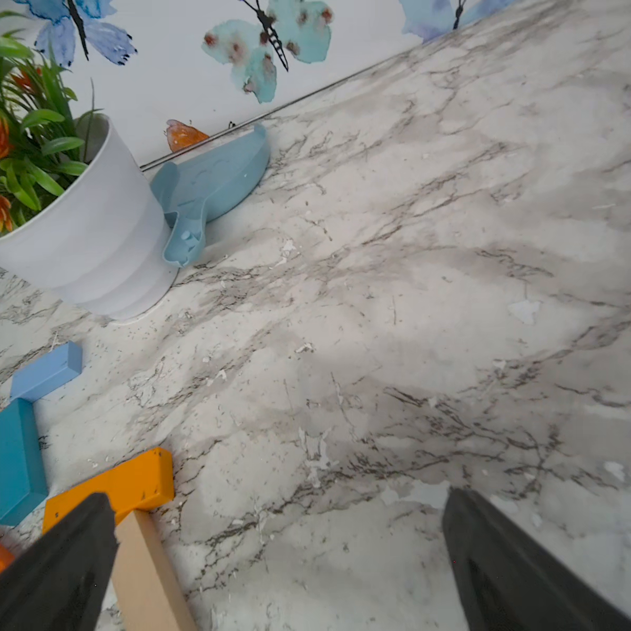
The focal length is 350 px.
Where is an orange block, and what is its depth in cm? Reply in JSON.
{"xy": [138, 487], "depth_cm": 21.1}
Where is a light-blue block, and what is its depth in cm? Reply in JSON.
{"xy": [54, 369], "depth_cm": 29.8}
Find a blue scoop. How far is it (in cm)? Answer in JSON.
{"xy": [222, 187], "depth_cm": 32.3}
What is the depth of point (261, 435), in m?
0.216
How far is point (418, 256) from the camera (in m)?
0.240
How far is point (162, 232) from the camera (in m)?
0.295
